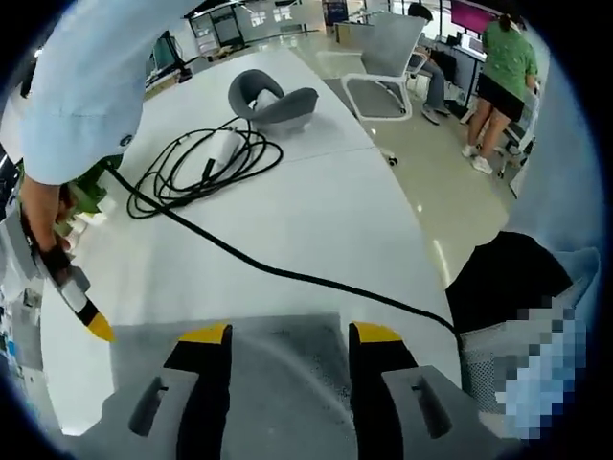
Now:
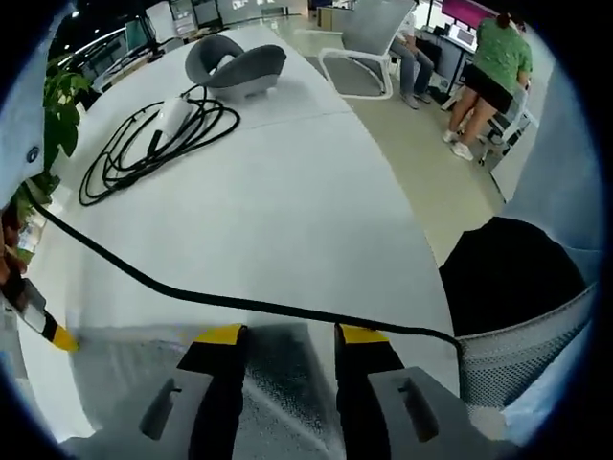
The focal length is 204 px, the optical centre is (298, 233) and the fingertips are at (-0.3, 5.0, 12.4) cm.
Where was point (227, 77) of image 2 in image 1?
[271, 116]
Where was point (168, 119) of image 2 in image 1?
[220, 150]
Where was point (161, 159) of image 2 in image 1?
[216, 185]
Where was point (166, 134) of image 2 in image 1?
[218, 163]
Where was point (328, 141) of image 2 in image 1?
[356, 175]
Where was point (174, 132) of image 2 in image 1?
[226, 162]
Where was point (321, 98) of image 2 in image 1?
[349, 133]
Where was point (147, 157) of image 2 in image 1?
[202, 182]
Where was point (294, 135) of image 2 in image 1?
[329, 169]
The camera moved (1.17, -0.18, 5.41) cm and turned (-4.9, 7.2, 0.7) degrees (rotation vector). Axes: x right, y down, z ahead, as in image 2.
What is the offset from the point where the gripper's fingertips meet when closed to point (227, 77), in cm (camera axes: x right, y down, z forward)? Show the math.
Same point in image 1: (271, 116)
Lens distortion: too large to triangulate
Depth by eye ≈ 18.1 cm
Right of the camera ≈ -8.6 cm
Down from the camera ≈ -18.9 cm
Offset = (right, down, depth) - fingertips = (-8.6, -18.9, 18.1) - (-0.3, 5.0, 12.4) = (-8.3, -23.9, 5.7) cm
Between the fingers? no
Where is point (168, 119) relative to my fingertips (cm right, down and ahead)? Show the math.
Same point in image 1: (220, 150)
Lens distortion: too large to triangulate
Depth by eye ≈ 18.4 cm
Right of the camera ≈ -16.2 cm
Down from the camera ≈ -14.1 cm
Offset = (right, down, depth) - fingertips = (-16.2, -14.1, 18.4) - (-0.3, 5.0, 12.4) = (-15.9, -19.1, 6.0) cm
Between the fingers? no
